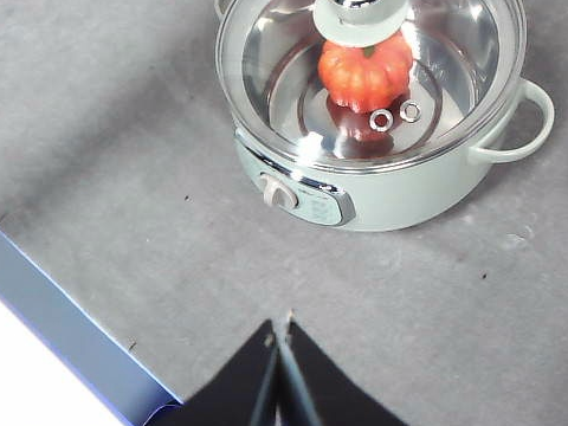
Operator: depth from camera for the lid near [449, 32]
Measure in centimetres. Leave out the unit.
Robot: 47.8
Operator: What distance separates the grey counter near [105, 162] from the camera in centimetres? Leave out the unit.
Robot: 59.1
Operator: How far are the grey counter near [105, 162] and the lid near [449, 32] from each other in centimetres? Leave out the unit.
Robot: 37.5
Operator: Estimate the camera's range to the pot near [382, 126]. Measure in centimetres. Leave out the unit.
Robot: 49.0
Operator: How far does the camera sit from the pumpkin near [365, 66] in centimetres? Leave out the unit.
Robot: 44.9
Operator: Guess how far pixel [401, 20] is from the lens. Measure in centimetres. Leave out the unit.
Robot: 39.1
